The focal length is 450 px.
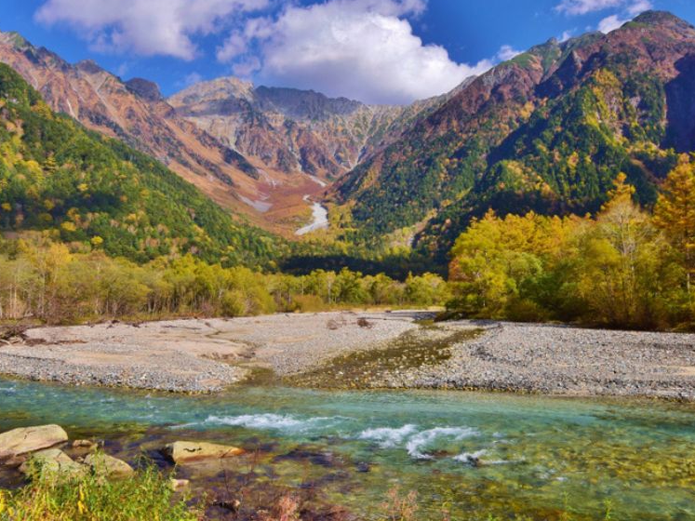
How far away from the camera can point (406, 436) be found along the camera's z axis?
14.4m

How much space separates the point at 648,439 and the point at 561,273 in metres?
45.7

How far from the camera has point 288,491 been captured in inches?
387

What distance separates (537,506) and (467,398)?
11229 millimetres

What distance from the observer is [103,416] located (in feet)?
58.5

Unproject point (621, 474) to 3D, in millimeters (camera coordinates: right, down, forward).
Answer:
(6762, 5283, 10848)

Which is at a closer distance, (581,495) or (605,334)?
(581,495)

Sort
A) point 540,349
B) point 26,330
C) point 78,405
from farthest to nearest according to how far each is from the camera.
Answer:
point 26,330
point 540,349
point 78,405

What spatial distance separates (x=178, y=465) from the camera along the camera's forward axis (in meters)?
11.8

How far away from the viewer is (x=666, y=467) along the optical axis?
1121 cm

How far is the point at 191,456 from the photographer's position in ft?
40.3

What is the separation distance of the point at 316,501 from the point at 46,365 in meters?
30.4

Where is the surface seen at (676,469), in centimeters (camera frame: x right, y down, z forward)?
(828, 527, 1107)

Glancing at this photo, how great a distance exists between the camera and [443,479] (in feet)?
35.0

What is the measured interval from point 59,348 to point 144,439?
110 feet

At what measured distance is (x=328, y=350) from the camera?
39.2 metres

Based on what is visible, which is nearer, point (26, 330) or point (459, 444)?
point (459, 444)

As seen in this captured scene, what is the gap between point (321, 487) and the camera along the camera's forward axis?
10289 millimetres

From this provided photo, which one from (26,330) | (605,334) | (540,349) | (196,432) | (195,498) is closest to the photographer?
(195,498)

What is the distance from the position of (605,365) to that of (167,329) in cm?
6156

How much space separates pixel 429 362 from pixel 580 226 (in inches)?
1685

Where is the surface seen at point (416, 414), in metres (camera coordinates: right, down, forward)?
(2.71, 6.07, 17.38)

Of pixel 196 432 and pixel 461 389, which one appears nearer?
pixel 196 432
